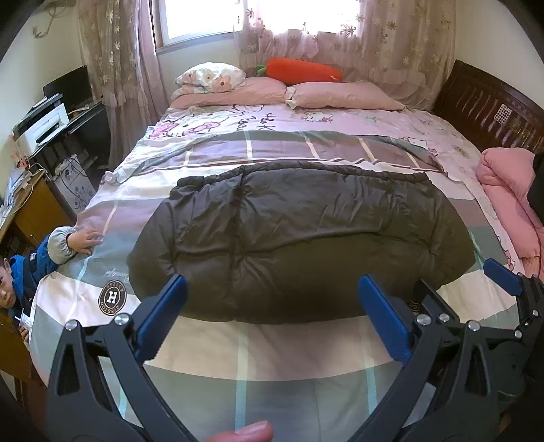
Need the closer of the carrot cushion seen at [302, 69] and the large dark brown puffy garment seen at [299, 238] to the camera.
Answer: Comparing the carrot cushion seen at [302, 69] and the large dark brown puffy garment seen at [299, 238], the smaller distance from the camera belongs to the large dark brown puffy garment.
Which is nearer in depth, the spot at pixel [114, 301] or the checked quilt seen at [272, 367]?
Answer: In the depth comparison of the spot at pixel [114, 301] and the checked quilt seen at [272, 367], the closer one is the checked quilt seen at [272, 367].
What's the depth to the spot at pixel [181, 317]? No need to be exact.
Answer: From the lens, the spot at pixel [181, 317] is about 12 in away.
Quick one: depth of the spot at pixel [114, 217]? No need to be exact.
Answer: From the lens, the spot at pixel [114, 217] is about 18 in away.
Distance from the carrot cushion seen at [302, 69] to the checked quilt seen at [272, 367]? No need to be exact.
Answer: The distance from the checked quilt seen at [272, 367] to the carrot cushion seen at [302, 69] is 52 in.
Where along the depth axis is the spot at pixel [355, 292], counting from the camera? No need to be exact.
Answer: Judging by eye, the spot at pixel [355, 292] is 10 in from the camera.
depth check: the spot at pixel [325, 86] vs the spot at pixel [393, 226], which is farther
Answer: Depth comparison of the spot at pixel [325, 86] and the spot at pixel [393, 226]: the farther is the spot at pixel [325, 86].
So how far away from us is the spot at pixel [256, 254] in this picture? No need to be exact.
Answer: From where the picture was taken, the spot at pixel [256, 254] is about 11 in away.
